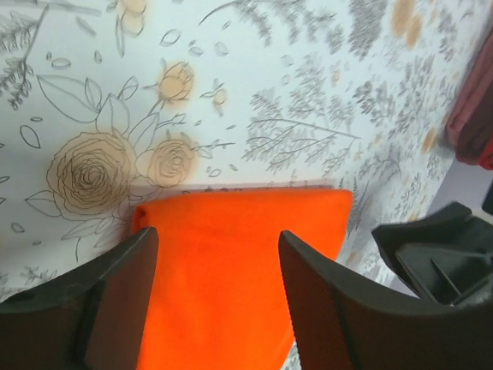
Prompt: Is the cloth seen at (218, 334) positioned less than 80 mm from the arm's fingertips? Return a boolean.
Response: False

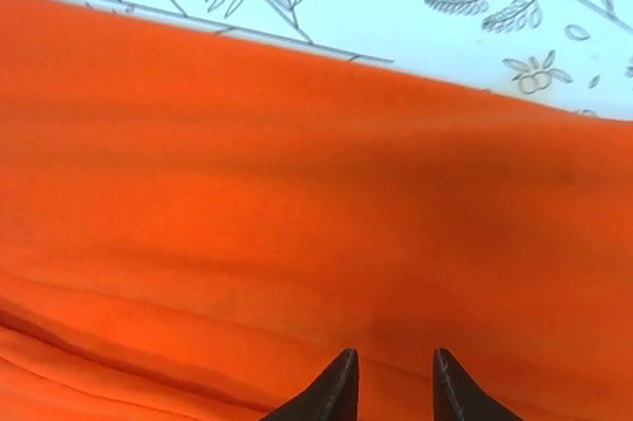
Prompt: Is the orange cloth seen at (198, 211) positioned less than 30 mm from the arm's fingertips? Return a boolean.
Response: False

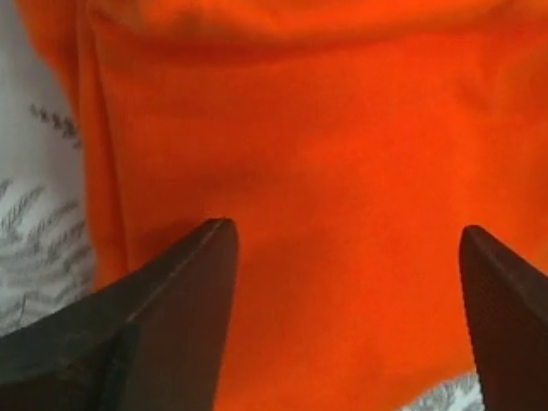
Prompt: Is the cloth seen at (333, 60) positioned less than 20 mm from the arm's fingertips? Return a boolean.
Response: False

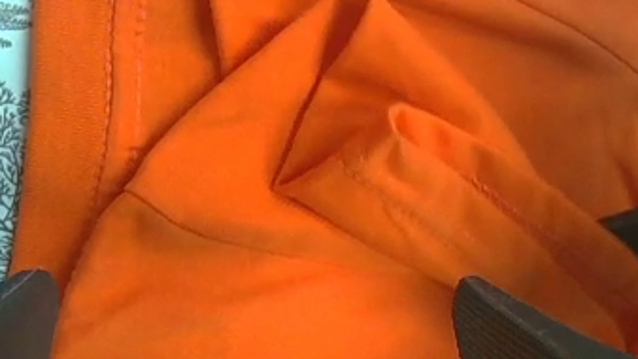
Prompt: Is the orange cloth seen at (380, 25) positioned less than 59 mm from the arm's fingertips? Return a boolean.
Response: False

